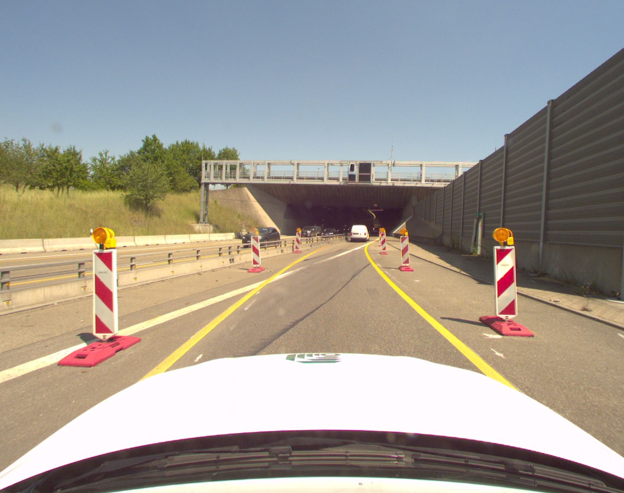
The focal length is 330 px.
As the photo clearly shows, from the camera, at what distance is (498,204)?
1605cm

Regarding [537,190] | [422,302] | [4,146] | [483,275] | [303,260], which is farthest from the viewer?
[4,146]

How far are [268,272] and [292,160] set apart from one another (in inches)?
1149

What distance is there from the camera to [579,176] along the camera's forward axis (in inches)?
369

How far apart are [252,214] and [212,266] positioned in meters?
46.0

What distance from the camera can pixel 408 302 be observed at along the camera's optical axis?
697cm

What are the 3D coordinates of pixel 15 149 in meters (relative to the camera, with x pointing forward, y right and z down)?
(27.59, -25.10, -8.11)

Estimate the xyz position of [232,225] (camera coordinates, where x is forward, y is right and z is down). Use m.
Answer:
(49.36, -11.85, -3.14)

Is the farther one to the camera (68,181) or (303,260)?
(68,181)

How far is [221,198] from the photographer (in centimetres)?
5471

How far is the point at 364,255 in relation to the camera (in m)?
18.1

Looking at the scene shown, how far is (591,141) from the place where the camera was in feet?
29.0

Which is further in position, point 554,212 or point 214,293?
point 554,212

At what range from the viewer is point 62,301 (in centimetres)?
700

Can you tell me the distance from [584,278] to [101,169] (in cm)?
4552

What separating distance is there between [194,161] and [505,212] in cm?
4923

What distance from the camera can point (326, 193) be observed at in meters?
58.7

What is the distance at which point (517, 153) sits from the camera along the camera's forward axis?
13878 millimetres

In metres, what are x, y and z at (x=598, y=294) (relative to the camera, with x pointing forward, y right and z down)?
(7.99, 6.71, 1.09)

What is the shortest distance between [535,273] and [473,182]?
35.1 feet

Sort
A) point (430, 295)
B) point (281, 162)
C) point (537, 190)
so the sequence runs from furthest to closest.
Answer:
point (281, 162) > point (537, 190) > point (430, 295)

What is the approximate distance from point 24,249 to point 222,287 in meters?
17.9

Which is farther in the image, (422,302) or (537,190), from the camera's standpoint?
(537,190)
